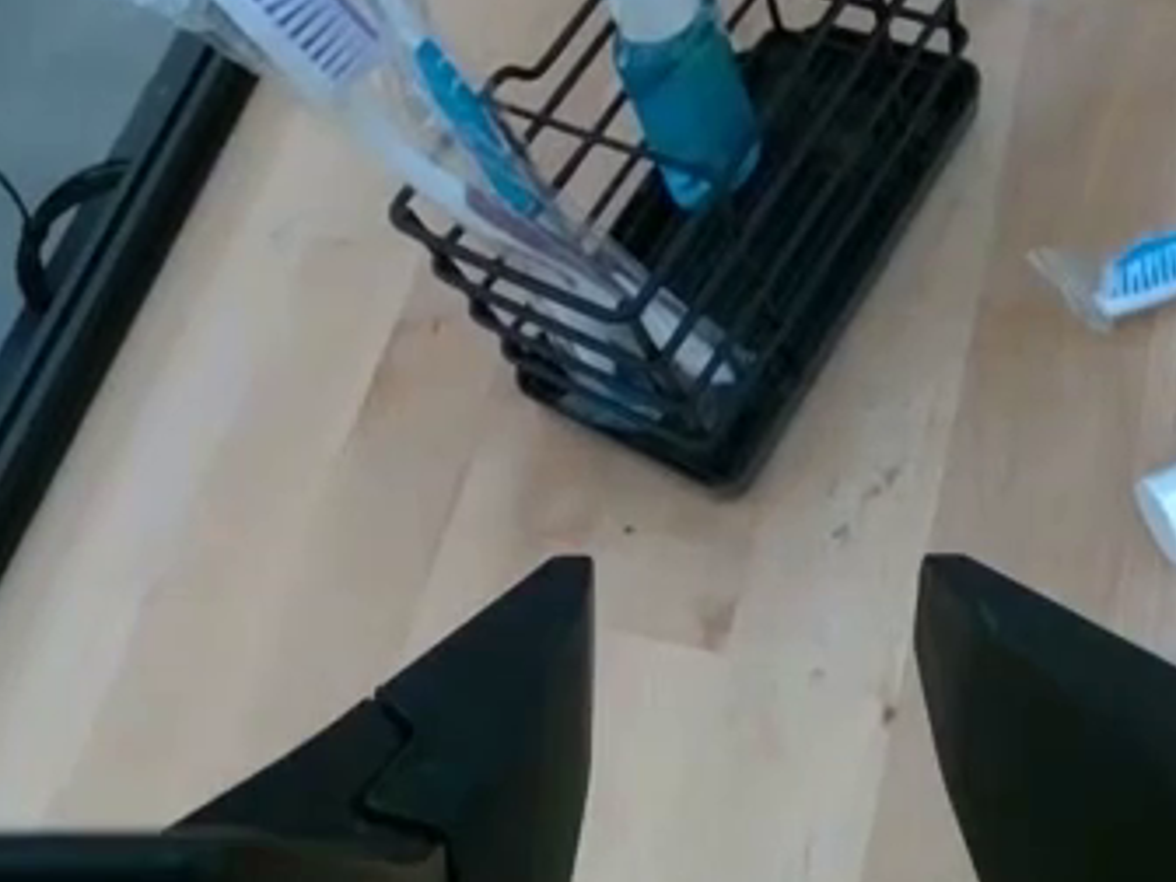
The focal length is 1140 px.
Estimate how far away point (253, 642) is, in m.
0.34
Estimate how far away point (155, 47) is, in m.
1.91
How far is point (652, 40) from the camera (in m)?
0.29
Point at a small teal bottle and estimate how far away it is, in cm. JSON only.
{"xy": [677, 64], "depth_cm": 30.4}
